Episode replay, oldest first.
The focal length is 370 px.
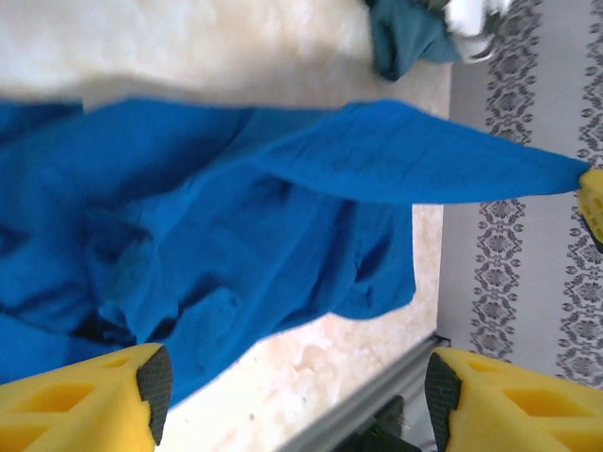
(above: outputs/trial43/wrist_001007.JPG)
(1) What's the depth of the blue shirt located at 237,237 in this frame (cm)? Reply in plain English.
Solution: Maybe 26.7 cm.
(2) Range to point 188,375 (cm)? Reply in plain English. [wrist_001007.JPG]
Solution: Depth: 21.4 cm.
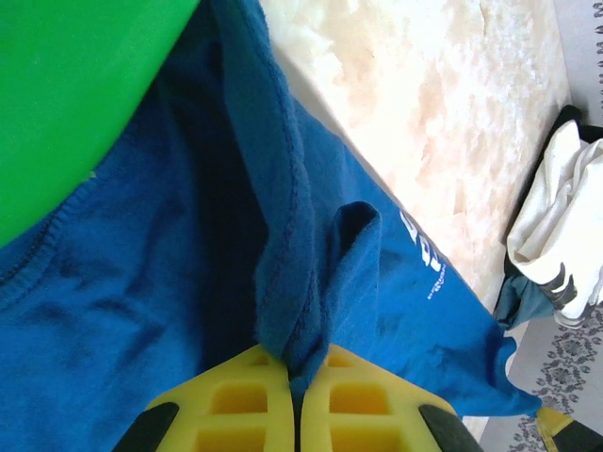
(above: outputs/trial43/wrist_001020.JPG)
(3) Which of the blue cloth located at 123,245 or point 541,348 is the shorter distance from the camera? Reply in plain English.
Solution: Should be the blue cloth located at 123,245.
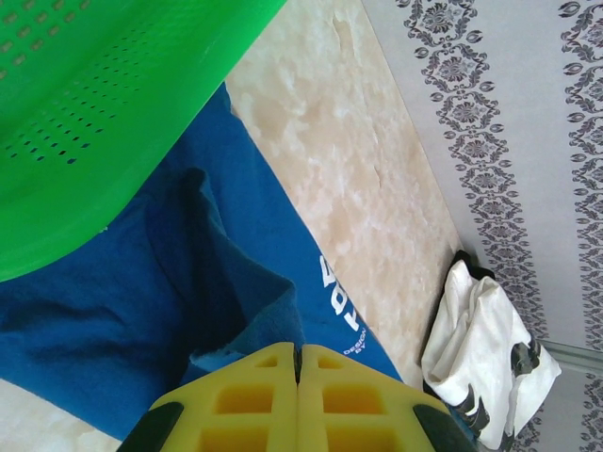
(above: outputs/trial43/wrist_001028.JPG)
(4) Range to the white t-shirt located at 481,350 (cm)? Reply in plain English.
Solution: 52.2 cm or so.
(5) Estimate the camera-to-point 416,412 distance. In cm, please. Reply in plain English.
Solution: It's roughly 6.2 cm from the lens.
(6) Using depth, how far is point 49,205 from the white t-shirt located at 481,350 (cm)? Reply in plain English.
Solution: Roughly 56.2 cm.
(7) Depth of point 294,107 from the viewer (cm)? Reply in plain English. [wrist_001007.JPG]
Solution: It's about 32.0 cm away.
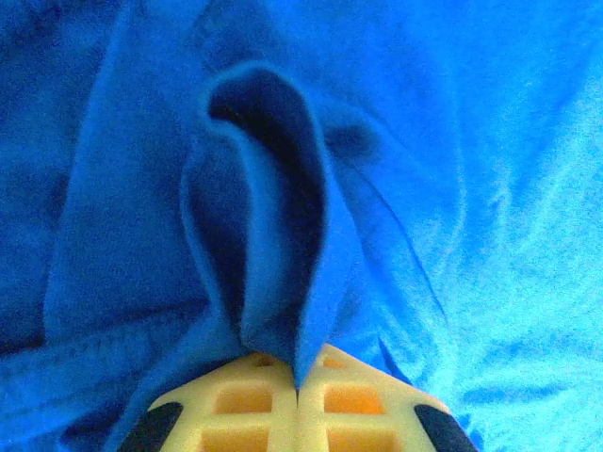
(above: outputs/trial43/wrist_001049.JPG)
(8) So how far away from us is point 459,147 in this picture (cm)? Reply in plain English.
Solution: 10.2 cm, roughly.
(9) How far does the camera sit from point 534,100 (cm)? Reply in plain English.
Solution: Estimated at 10.5 cm.
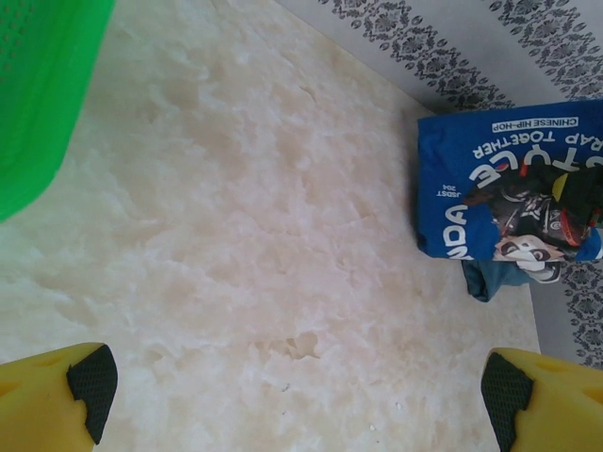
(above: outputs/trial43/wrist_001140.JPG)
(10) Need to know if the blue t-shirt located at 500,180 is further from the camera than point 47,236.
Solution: yes
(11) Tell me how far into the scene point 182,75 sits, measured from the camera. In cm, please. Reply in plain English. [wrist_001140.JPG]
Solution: It's 36.4 cm away.
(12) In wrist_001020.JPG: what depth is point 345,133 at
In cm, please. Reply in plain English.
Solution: Looks like 23.7 cm.
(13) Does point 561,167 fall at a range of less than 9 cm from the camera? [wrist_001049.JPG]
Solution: no
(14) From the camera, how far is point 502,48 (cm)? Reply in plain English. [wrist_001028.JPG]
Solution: Roughly 36.9 cm.
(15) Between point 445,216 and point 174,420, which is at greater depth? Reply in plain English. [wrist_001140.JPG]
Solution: The farther one is point 445,216.
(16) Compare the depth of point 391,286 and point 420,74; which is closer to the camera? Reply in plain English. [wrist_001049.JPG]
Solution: Point 420,74 is closer.
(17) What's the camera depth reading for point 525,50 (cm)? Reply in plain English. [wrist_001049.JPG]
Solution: It's 9.6 cm away.
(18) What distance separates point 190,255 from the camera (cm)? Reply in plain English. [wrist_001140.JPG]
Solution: The depth is 32.5 cm.
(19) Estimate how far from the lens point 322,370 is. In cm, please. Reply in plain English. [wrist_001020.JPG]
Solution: 7.6 cm, roughly.
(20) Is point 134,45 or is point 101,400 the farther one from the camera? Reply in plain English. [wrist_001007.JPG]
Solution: That would be point 134,45.
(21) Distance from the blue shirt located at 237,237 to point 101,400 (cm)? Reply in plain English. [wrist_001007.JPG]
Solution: 20.4 cm
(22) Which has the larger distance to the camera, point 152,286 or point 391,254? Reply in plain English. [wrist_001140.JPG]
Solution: Point 391,254, I'd say.
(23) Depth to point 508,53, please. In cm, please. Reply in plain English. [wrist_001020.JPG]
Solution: I'd say 35.8 cm.
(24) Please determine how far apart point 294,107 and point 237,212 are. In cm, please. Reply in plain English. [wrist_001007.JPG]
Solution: roughly 11.3 cm
